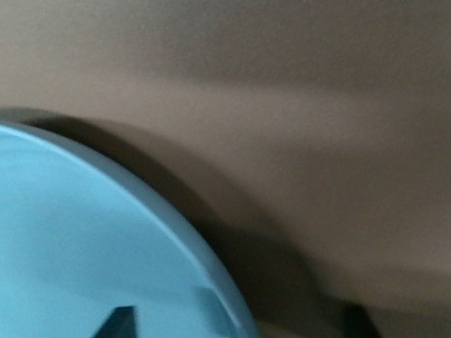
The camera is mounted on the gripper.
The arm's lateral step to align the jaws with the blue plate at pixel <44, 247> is 3 in left.
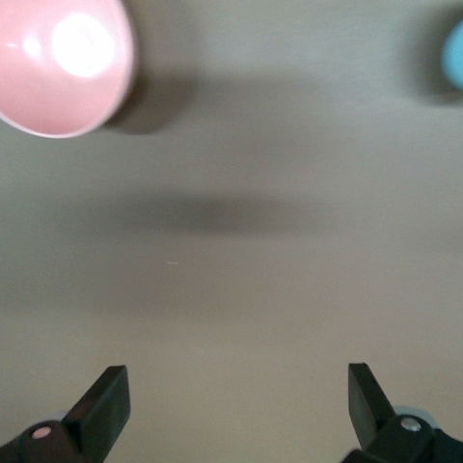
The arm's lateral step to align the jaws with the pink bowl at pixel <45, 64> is 7 in left.
